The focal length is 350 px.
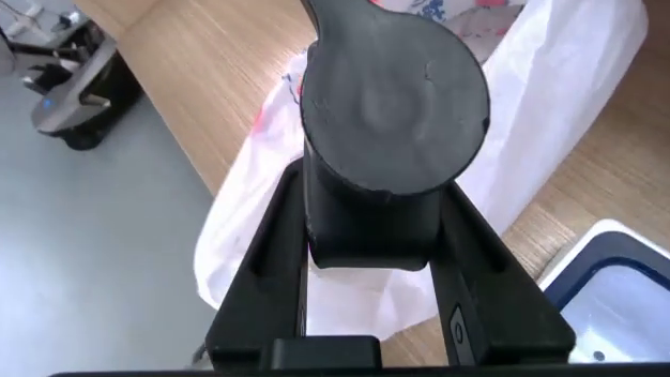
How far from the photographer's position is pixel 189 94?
41.8 cm

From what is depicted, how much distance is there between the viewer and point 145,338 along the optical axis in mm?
1141

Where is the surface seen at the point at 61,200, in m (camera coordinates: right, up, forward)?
(-1.223, -0.055, 1.544)

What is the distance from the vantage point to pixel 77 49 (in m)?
1.582

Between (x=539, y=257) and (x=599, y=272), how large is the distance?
0.229 feet

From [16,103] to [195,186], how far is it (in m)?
1.598

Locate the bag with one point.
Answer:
(557, 92)

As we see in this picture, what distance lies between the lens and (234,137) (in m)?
0.366

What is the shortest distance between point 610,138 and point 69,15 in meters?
2.857

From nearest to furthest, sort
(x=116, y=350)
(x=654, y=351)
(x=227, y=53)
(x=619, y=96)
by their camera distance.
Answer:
(x=654, y=351) < (x=619, y=96) < (x=227, y=53) < (x=116, y=350)

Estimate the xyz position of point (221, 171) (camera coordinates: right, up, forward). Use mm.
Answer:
(-115, 17, 353)

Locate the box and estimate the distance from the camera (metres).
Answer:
(610, 306), 0.159 metres

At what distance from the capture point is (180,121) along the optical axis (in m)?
0.405

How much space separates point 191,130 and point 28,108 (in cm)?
226.8

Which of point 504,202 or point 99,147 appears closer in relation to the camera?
point 504,202

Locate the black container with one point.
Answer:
(392,114)

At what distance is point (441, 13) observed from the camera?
0.313 metres

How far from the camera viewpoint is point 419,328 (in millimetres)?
239

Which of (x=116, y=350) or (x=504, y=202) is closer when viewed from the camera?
(x=504, y=202)

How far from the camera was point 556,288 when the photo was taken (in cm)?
16.9
